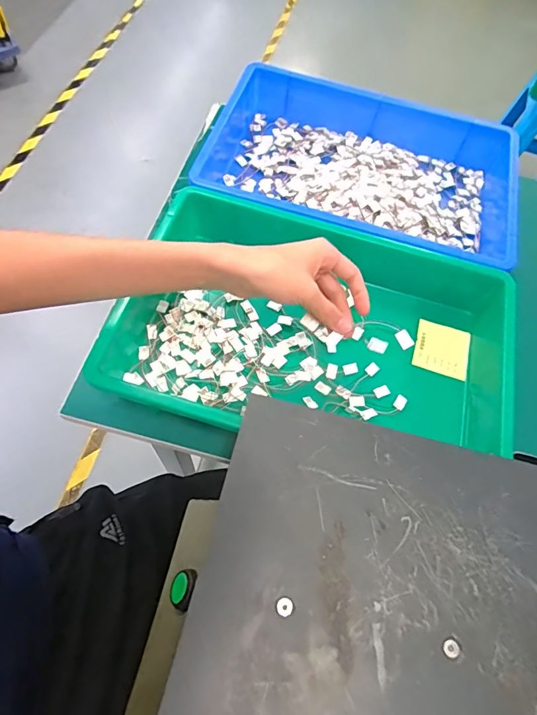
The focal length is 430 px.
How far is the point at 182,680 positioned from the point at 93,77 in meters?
2.503

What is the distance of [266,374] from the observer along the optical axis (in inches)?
20.59

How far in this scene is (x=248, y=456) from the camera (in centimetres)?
38.8

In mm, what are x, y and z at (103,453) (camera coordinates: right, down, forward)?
(-480, 280, 1250)

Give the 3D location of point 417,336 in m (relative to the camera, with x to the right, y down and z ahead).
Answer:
(0.196, -0.028, 0.566)

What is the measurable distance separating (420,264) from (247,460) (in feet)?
1.150

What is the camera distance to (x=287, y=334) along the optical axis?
0.550 m

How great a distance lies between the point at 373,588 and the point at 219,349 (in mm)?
305

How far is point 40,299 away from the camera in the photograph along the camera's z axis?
37.9 centimetres

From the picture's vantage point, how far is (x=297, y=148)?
27.91 inches

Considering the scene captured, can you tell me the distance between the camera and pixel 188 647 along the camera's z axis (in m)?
0.325

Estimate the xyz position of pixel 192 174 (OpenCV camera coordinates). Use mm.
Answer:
(-101, -242, 570)

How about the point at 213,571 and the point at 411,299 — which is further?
the point at 411,299

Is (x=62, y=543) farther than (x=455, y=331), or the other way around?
(x=455, y=331)

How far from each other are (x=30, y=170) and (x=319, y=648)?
2.082m

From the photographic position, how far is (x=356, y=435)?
1.316 ft

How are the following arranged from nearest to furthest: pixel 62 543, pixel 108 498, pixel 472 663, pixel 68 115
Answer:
pixel 472 663, pixel 62 543, pixel 108 498, pixel 68 115

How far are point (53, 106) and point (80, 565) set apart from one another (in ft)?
7.077

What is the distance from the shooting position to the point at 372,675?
31.9cm

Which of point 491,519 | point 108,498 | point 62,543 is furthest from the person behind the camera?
point 108,498

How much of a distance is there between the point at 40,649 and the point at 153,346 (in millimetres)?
319

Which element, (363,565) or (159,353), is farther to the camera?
(159,353)

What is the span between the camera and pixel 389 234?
56.7 centimetres
